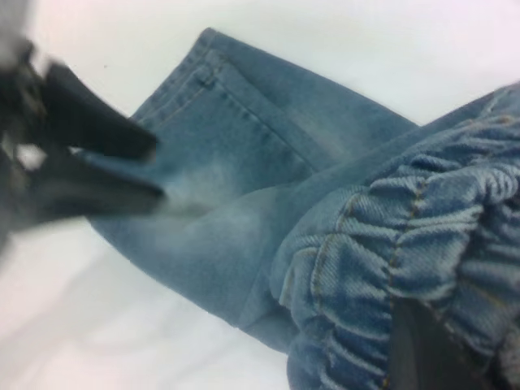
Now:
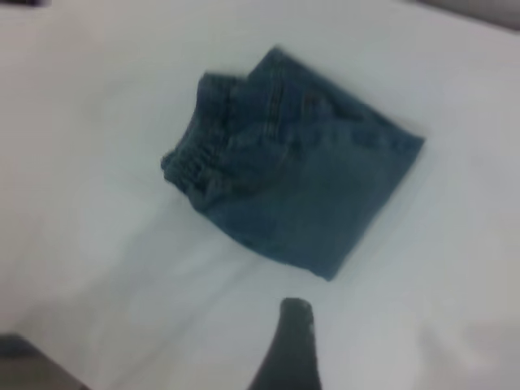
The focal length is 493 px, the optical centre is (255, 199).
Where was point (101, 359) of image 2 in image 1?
out of view
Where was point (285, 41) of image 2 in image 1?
[268, 42]
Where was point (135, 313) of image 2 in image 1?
out of view
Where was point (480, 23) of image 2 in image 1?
out of view
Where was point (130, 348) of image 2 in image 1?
out of view
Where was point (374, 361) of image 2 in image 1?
out of view
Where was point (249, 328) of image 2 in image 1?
out of view
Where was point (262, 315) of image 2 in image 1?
out of view
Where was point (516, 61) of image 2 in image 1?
out of view
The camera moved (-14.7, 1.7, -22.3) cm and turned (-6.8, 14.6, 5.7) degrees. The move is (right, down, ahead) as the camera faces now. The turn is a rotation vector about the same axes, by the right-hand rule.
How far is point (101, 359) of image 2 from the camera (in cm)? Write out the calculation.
Match in image 1: out of view, so can't triangulate
Depth ~ 59.7 cm
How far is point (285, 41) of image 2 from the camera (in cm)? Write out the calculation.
Match in image 1: (268, 42)
Lens distortion: small
Corrected for the turn = (268, 42) rotated by (6.8, -14.6, -5.7) degrees = (118, -26)
Parallax in x = 118 - 285 = -167 px
Pixels from centre = 118 - 255 = -137 px
Depth = (focal length * move right - pixels from centre * move ahead) / parallax = (493 * (-14.7) - (-137) * (-22.3)) / (-167) = (-7247.1 - 3055.1) / (-167) = -10302.2 / (-167) = 61.7 cm
